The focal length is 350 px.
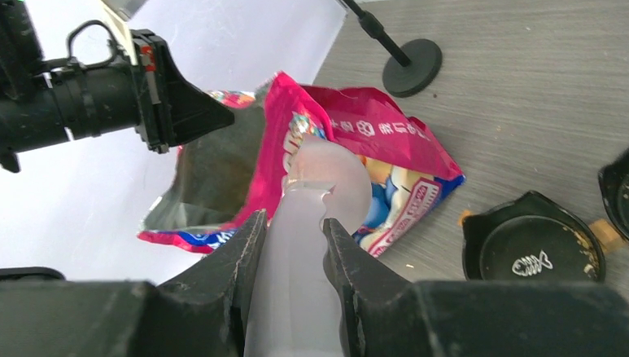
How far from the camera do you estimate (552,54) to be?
1.538ft

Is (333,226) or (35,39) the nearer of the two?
(333,226)

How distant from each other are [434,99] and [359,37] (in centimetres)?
27.7

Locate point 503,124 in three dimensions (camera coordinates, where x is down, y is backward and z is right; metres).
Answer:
(-0.073, -0.481, 0.255)

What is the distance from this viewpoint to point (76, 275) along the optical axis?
2.379 feet

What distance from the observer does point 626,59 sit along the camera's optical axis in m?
0.411

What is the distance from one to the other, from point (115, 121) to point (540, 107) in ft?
1.603

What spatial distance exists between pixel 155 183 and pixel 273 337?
75.3cm

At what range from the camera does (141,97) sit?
28.8 centimetres

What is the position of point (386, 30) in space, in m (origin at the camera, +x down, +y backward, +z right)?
(-0.297, -0.712, 0.143)

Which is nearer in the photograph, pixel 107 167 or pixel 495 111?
pixel 495 111

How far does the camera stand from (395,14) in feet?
2.333

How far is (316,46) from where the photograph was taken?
87.5 cm

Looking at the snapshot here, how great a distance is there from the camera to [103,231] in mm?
729

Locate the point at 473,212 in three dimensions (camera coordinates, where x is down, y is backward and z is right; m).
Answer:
(0.044, -0.466, 0.209)

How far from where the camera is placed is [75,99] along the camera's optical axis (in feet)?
0.882

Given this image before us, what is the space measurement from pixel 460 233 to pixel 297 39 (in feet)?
1.963

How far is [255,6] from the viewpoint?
0.756 meters

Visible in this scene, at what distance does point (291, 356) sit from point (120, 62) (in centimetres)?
29.4

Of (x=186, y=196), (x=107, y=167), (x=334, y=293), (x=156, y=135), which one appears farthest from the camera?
(x=107, y=167)

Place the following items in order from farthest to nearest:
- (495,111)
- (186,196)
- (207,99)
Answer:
1. (495,111)
2. (186,196)
3. (207,99)

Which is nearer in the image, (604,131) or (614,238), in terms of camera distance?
(614,238)

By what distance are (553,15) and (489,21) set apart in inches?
3.47
